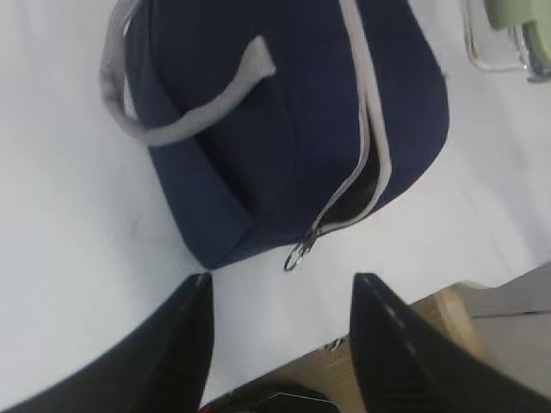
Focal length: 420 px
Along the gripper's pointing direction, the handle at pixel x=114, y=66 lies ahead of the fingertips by 12.6 inches.
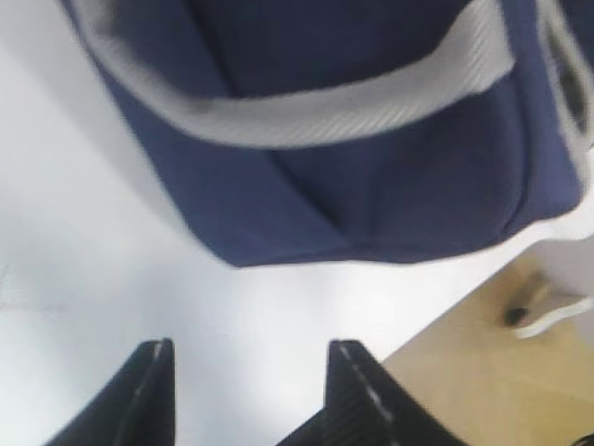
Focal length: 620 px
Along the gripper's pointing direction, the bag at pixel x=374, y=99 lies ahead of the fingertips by 2.9 inches.
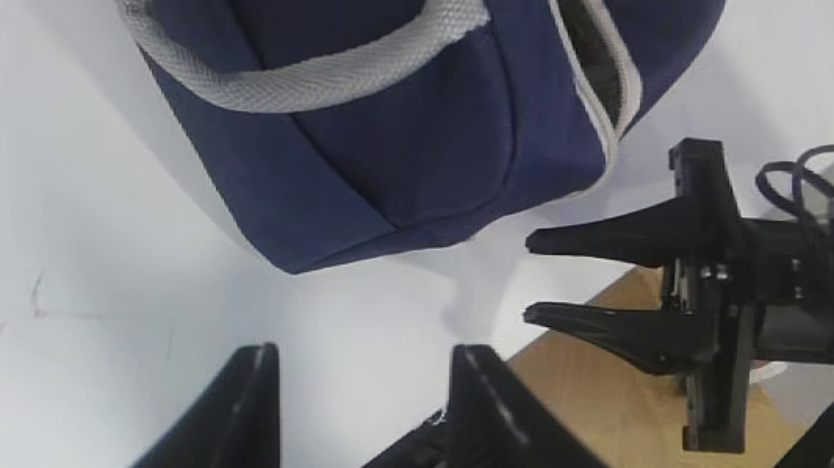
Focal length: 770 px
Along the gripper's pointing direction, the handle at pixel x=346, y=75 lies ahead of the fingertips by 5.0 inches.
